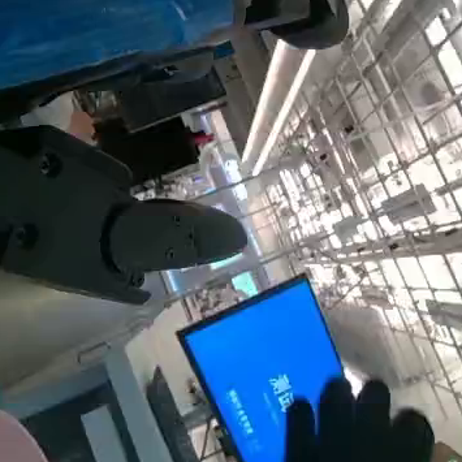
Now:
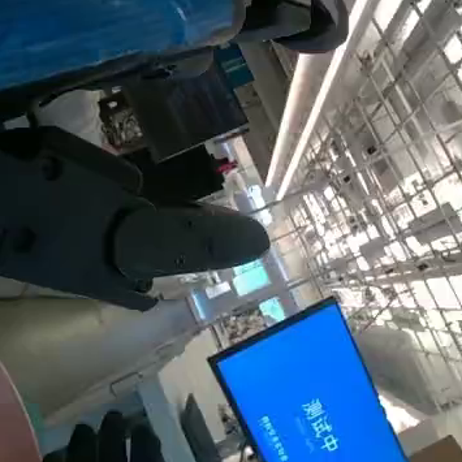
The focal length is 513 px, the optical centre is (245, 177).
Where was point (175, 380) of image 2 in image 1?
[142, 352]
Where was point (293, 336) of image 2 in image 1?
[263, 312]
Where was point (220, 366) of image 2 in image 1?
[189, 340]
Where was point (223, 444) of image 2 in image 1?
[189, 416]
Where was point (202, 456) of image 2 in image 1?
[167, 427]
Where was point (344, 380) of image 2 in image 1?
[312, 356]
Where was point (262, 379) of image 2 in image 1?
[230, 353]
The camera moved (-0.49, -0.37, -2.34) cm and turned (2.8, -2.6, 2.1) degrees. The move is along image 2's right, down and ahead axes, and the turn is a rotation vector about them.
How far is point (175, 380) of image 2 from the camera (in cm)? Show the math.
Same point in image 1: (142, 352)
Lens distortion: small
With the camera's turn undone = (142, 352) rotated by (-2.8, 2.6, -2.1) degrees = (171, 382)
Shift in x = 171 − 175 = -4 px, too small to triangulate
Estimated depth ≈ 124.1 cm
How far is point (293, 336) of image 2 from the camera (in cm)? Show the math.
Same point in image 1: (263, 312)
Lens distortion: small
With the camera's turn undone = (263, 312) rotated by (-2.8, 2.6, -2.1) degrees = (292, 338)
Shift in y = 338 − 336 = 2 px, too small to triangulate
Estimated depth ≈ 126.0 cm
